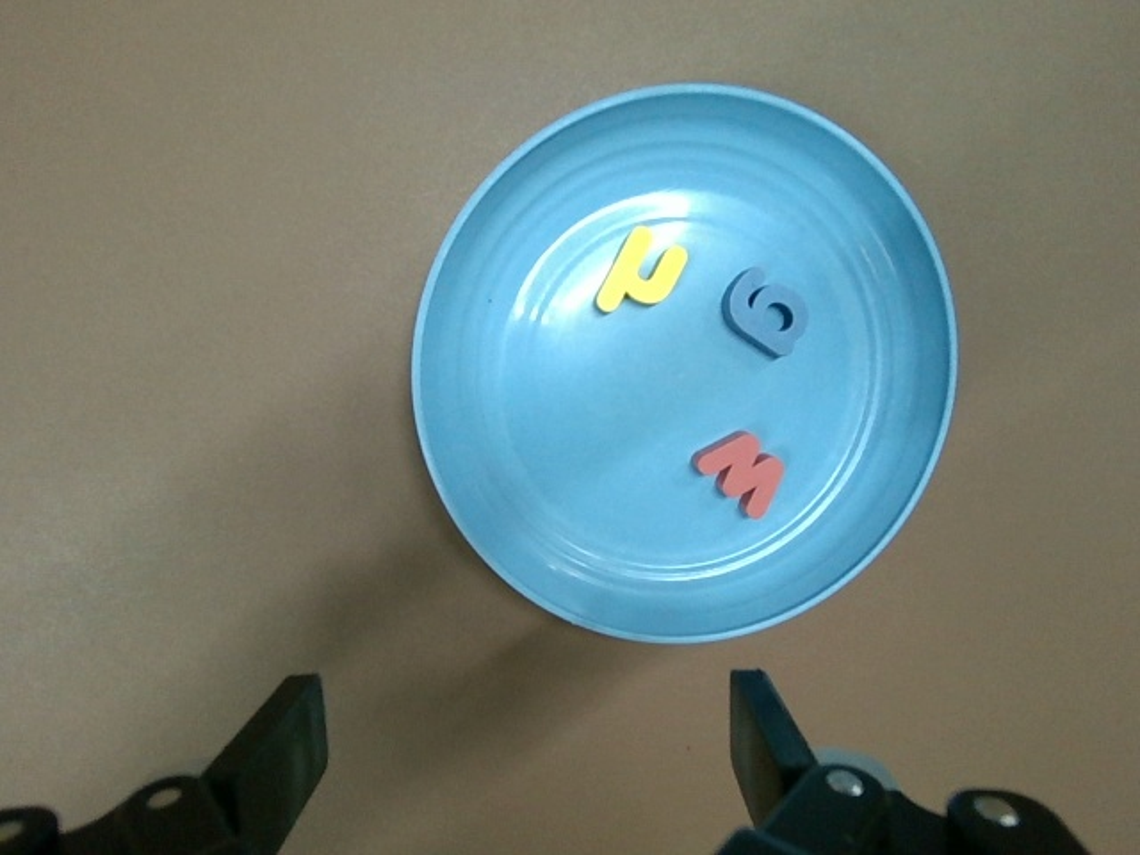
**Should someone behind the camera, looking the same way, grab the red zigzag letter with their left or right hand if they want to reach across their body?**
left

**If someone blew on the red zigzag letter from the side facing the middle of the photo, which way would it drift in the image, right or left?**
right

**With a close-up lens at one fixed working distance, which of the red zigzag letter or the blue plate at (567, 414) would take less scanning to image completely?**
the red zigzag letter

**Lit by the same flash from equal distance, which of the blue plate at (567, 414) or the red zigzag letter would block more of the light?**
the blue plate

